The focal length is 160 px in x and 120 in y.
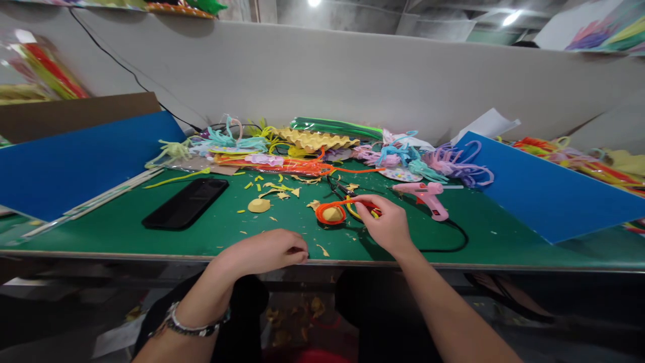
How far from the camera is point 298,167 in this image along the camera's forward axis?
435mm

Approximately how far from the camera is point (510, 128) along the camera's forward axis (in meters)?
0.44

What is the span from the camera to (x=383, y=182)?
457 mm

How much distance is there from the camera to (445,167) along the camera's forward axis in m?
0.46

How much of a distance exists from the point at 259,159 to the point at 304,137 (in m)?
0.16

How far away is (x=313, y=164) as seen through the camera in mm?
418

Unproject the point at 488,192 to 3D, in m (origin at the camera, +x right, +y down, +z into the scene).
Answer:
(0.477, 0.045, 0.446)

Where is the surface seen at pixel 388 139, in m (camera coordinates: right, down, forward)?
(0.243, -0.187, 0.548)

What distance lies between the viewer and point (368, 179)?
0.46 meters

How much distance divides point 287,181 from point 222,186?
153 mm

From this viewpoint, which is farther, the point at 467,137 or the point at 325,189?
the point at 467,137

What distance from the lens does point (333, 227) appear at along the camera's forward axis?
1.016ft

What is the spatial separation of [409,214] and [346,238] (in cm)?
17.1

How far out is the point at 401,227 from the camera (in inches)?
8.61

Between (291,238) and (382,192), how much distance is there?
296 millimetres

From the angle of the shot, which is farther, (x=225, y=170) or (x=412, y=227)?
(x=225, y=170)

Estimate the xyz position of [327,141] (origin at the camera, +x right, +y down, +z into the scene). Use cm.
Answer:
(3.3, -16.2, 49.6)

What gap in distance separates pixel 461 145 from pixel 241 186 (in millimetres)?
719

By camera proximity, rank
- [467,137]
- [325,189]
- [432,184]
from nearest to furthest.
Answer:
[432,184] < [325,189] < [467,137]

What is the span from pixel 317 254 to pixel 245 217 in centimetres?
16.7

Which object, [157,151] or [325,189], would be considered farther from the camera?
[157,151]

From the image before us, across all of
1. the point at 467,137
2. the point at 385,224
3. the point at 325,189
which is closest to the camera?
the point at 385,224

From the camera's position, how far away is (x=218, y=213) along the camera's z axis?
12.80 inches
